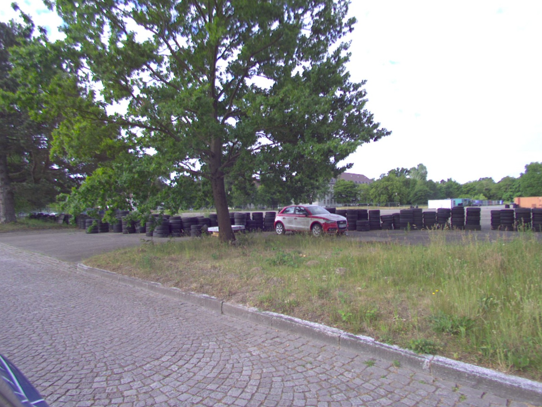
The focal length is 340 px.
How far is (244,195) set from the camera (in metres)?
15.8

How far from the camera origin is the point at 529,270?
4.63 metres

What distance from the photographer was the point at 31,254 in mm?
12826

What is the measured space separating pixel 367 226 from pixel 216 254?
10830 millimetres

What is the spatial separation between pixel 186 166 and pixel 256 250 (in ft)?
11.5

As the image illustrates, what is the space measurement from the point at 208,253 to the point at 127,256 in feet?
7.46

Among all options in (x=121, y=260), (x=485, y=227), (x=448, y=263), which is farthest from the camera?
(x=485, y=227)

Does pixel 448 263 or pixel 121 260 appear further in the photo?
pixel 121 260

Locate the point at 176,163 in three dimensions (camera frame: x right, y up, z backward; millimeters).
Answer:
(-2329, 955, -8507)

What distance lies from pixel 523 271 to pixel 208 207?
1306 centimetres

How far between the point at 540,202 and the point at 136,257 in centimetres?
9378

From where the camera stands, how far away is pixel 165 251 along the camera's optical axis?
30.8ft

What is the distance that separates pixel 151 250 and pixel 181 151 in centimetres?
282

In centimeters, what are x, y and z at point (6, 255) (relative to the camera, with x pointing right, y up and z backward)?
(-965, -185, -1273)

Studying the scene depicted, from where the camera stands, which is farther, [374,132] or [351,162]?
[351,162]

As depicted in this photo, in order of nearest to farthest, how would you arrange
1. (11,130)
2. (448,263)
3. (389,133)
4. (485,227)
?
(448,263) → (389,133) → (485,227) → (11,130)

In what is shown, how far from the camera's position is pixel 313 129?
825 cm

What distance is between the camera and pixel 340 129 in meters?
9.73

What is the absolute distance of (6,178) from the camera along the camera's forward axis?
1126 inches

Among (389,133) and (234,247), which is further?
(234,247)

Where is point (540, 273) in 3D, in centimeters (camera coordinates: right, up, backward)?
(358, -90, -443)

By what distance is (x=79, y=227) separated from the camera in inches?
1118

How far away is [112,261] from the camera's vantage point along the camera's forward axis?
8964 mm
